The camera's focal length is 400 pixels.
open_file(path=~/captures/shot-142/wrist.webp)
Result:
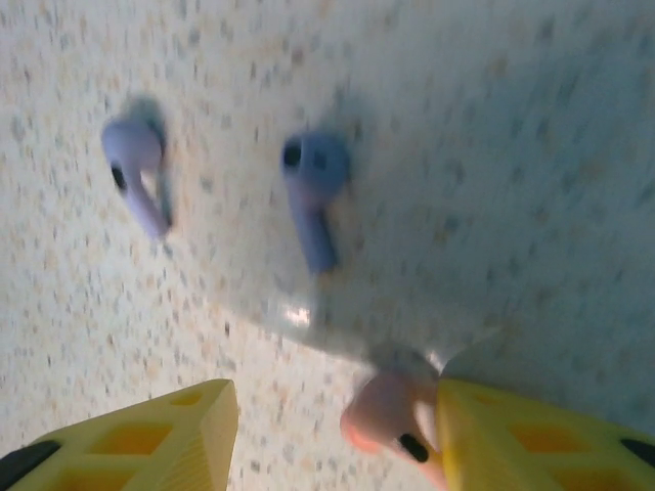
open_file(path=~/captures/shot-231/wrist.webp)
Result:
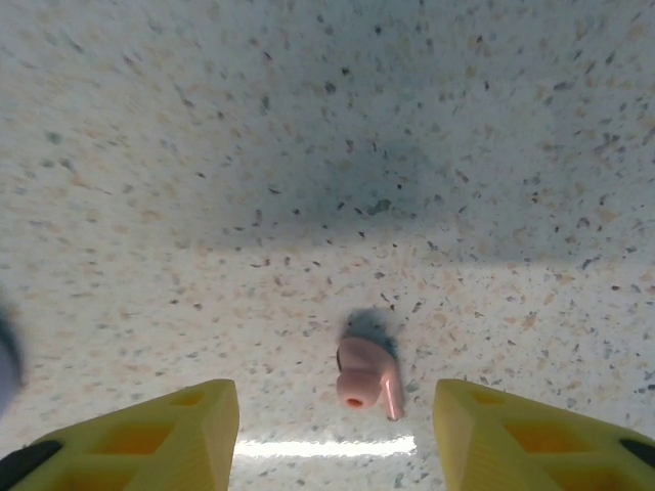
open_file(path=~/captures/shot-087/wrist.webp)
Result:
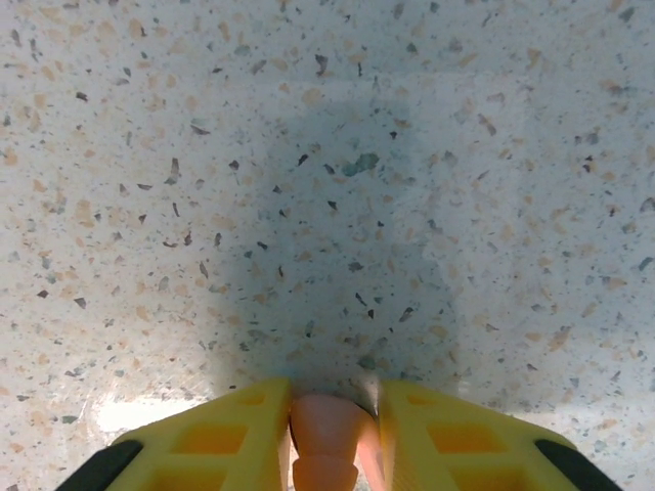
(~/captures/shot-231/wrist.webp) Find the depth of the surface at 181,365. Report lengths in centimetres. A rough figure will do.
Somewhere near 14 centimetres.
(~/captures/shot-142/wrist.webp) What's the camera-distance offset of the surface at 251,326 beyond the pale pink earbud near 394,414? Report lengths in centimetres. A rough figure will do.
That's about 2 centimetres.
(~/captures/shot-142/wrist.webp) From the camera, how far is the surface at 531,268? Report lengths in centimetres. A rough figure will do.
That's 8 centimetres.
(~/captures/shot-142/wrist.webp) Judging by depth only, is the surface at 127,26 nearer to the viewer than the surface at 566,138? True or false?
False
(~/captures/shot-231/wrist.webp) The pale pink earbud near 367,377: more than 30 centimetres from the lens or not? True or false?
False
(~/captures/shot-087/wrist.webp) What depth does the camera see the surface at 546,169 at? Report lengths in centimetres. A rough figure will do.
Around 8 centimetres.
